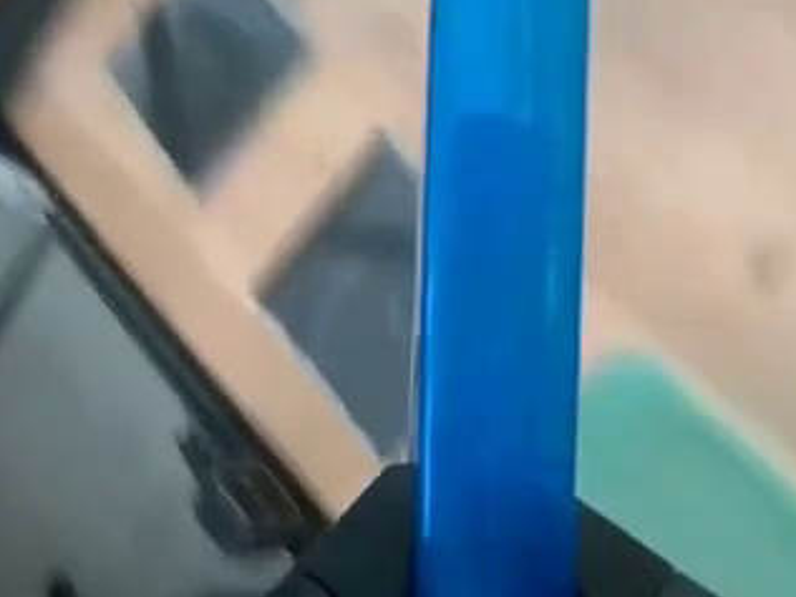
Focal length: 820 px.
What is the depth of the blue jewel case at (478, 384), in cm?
7.4
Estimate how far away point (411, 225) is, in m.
0.458
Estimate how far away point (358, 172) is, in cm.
48.3
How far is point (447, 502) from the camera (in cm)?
7.3
